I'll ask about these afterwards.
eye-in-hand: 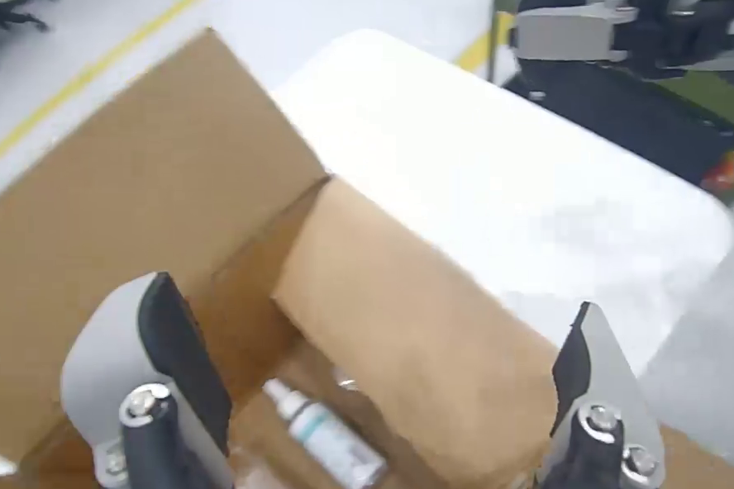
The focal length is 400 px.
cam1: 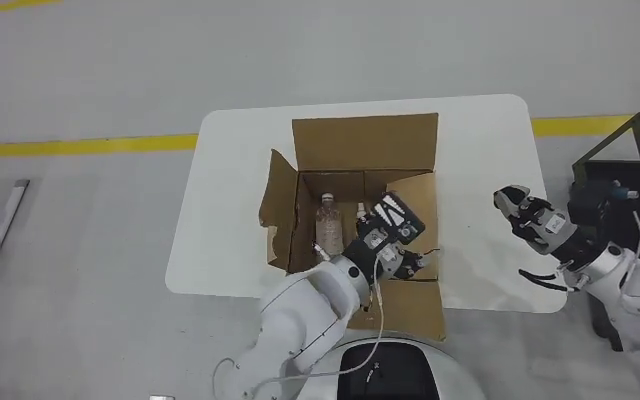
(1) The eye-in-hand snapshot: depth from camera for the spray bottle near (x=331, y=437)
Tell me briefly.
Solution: 14 inches or so.
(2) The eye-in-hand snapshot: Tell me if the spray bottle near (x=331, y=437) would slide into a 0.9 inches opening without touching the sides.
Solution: no
